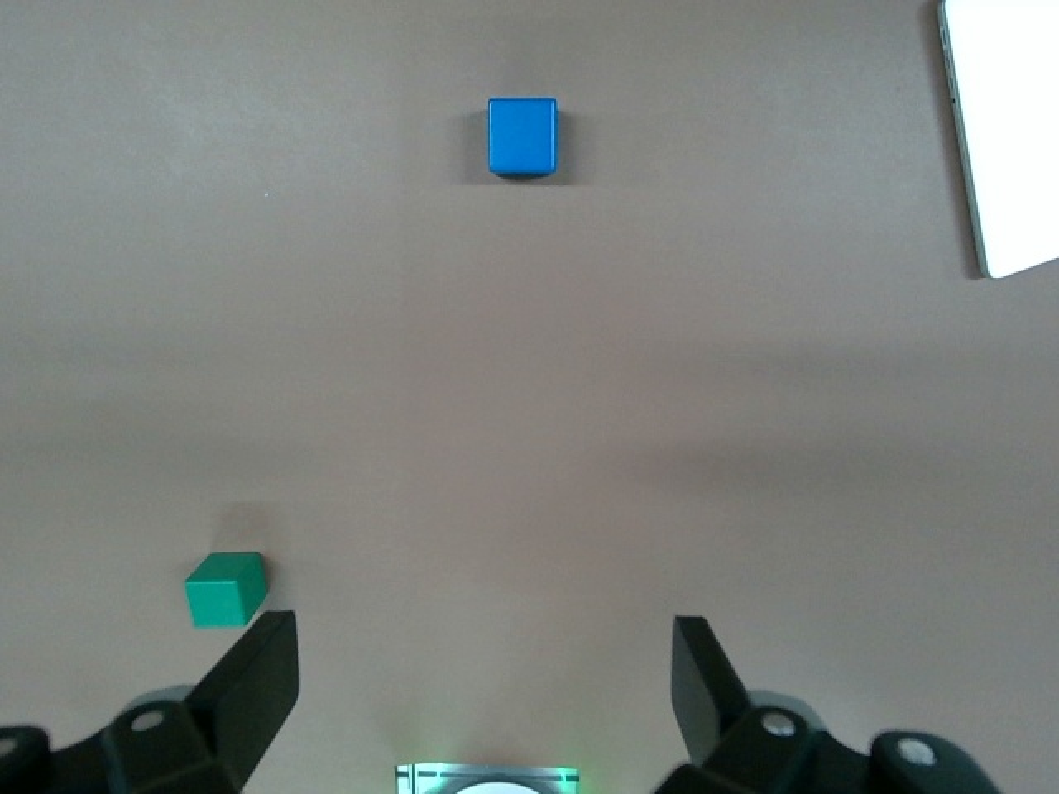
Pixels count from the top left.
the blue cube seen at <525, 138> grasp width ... 5.1 cm
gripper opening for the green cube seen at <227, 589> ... 7.0 cm
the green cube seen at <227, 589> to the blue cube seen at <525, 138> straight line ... 45.9 cm
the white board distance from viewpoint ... 49.7 cm
